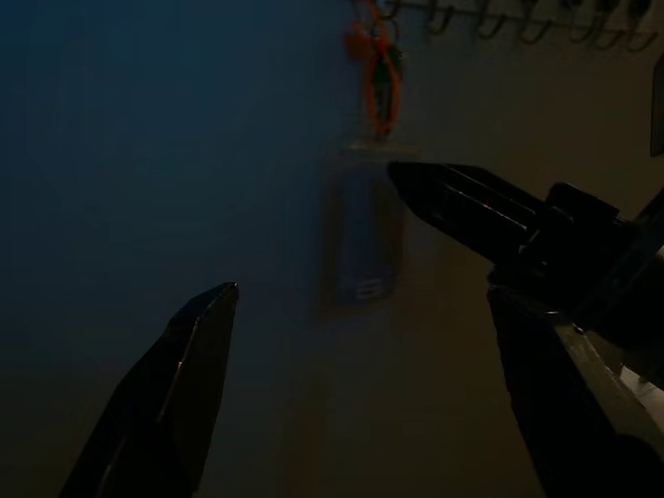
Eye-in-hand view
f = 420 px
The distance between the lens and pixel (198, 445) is 78 mm.
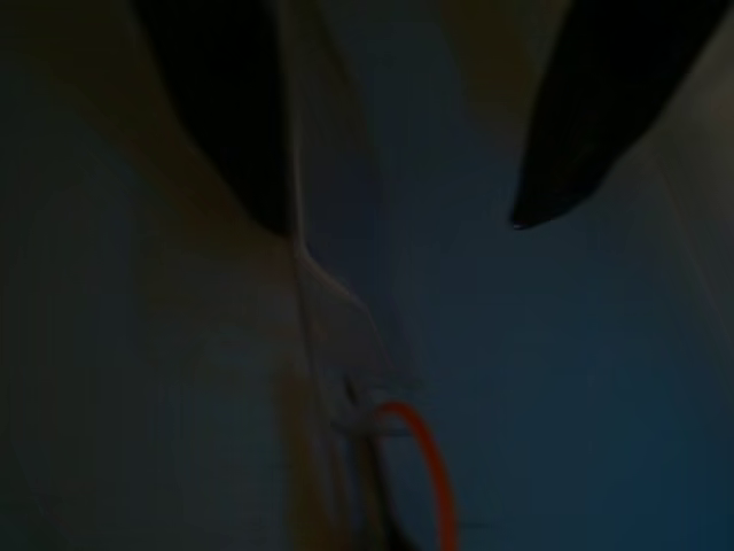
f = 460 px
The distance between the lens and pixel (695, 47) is 63 mm.
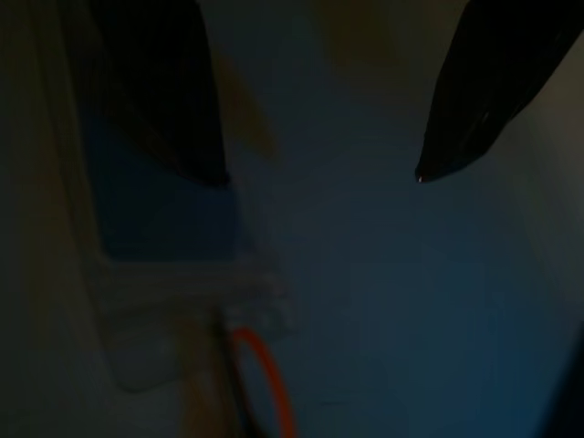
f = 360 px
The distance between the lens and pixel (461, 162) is 92 mm.
